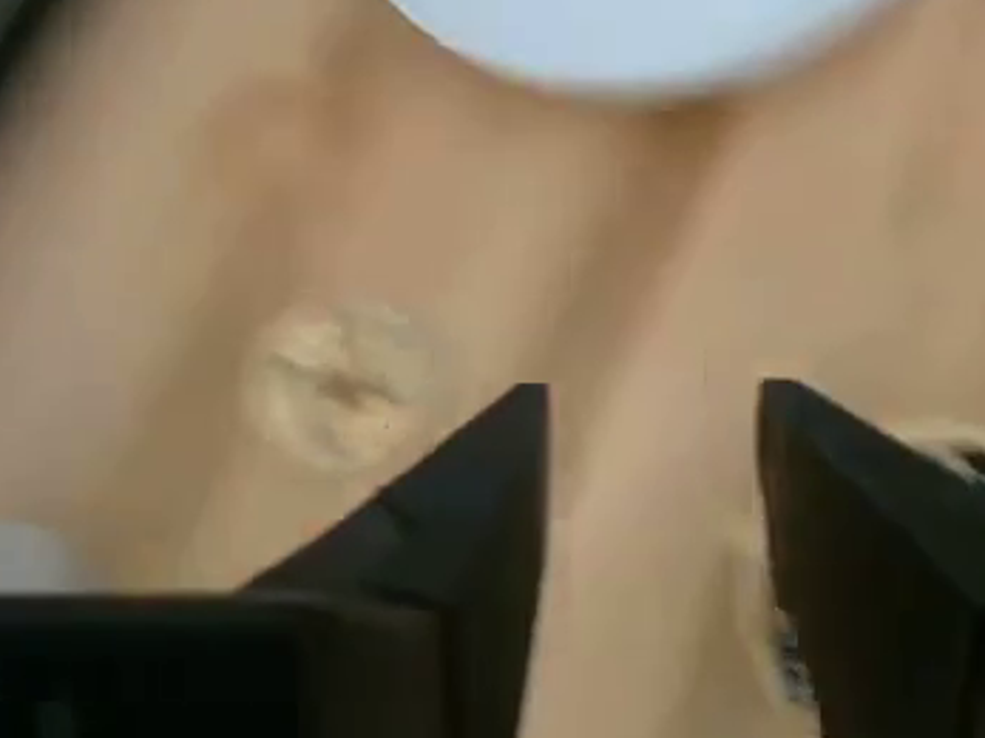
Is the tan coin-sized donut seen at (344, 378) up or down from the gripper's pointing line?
down
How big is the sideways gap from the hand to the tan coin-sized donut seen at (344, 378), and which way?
7.5 centimetres to the left
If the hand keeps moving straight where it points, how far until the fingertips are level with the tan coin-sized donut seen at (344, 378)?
about 13.2 centimetres
